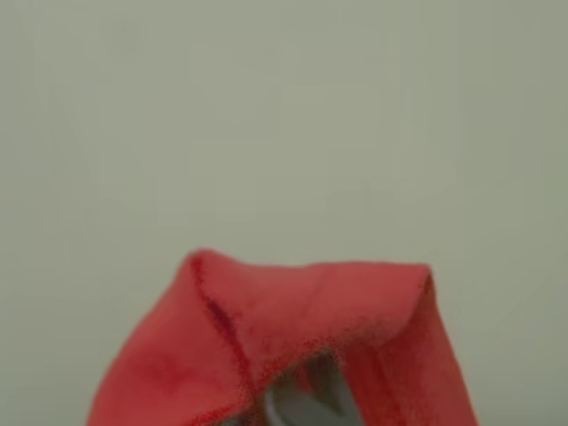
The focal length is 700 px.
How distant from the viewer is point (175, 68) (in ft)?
1.631

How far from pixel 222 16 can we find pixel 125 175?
5.44 inches

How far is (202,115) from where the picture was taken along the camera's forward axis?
19.96 inches

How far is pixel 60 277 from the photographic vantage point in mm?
560

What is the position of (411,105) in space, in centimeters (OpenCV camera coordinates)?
(8.9, -7.5, 49.3)

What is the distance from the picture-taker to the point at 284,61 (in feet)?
1.607

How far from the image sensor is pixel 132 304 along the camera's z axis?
562mm

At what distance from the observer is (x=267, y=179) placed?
51.9cm

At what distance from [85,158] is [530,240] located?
336 mm

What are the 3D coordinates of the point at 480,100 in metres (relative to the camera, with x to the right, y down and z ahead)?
(0.136, -0.078, 0.488)

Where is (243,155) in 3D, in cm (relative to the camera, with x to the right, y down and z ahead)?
(-3.0, -4.2, 51.4)

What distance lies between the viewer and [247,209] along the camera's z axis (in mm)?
528

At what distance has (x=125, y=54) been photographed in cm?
49.7

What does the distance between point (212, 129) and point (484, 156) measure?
0.196m

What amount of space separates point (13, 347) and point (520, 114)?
0.444 m

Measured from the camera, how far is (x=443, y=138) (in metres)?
0.499

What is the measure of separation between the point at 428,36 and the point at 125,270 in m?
0.288
